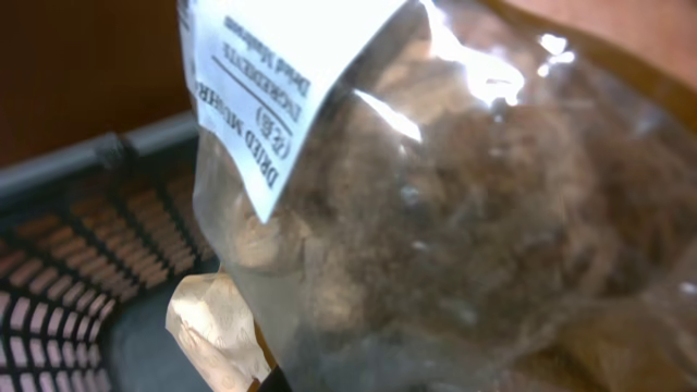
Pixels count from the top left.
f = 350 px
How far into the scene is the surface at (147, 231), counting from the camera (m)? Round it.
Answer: From where the picture was taken, the surface at (147, 231) is about 0.36 metres away.
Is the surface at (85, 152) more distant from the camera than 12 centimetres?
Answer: yes
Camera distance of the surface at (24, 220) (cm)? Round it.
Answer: In camera coordinates, the surface at (24, 220) has a depth of 27 centimetres.
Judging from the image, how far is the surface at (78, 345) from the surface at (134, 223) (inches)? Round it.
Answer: Between the surface at (78, 345) and the surface at (134, 223), the distance is 6 inches.
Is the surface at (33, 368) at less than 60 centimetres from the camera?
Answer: yes
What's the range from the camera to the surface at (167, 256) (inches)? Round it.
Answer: From the viewpoint of this photo, the surface at (167, 256) is 16 inches away.
